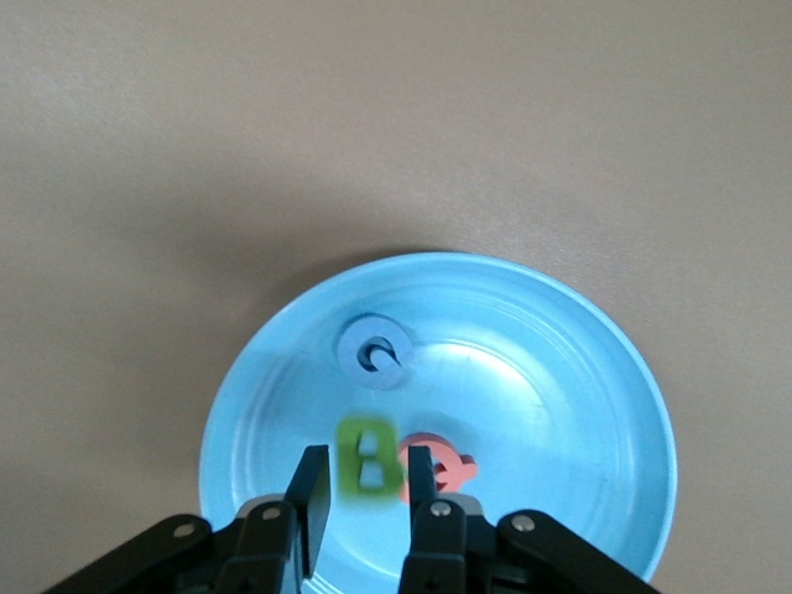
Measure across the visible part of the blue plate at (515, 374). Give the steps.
Actual size ≈ 18.6 cm
Edge pixels: (206, 433), (664, 409)
Apparent size = √((664 − 206)² + (433 − 409)²) = 459 px
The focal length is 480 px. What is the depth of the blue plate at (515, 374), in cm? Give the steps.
Depth = focal length × actual size ÷ apparent size = 480 × 18.6 ÷ 459 = 19.5 cm
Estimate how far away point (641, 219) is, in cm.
20.9
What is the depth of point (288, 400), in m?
0.208
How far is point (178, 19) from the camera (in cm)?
19.7
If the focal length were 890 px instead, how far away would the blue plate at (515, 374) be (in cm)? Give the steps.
Depth = focal length × actual size ÷ apparent size = 890 × 18.6 ÷ 459 = 36.1 cm
